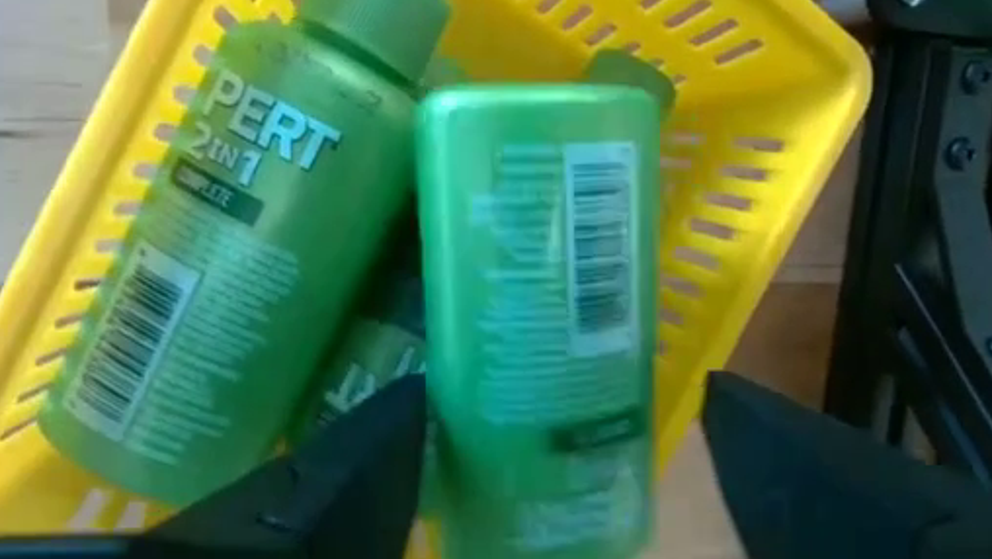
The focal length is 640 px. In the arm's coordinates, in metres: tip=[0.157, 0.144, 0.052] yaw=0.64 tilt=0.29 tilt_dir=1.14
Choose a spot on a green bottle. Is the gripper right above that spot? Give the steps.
Green bottle: pixel (534, 325)
Going straight down, the gripper lands at: (577, 392)
Gap right in the picture ~ -0.012 m
Gap up in the picture ~ 0.016 m
Picture right, in the arm's axes = (cos(yaw), sin(yaw)) = (cos(0.64), sin(0.64)) = (0.802, 0.597)
Picture up, in the arm's axes = (-sin(yaw), cos(yaw)) = (-0.597, 0.802)
Move = gap right * picture right + gap up * picture up = -0.012 * (0.802, 0.597) + 0.016 * (-0.597, 0.802) = (-0.019, 0.006) m
Target = tip + move = (0.157, 0.144) + (-0.019, 0.006) = (0.138, 0.150) m
Length of the move = sqrt((-0.019)**2 + 0.006**2) = 0.01992 m
Lined up (within 0.02 m)? 0.01992 < 0.02, so yes
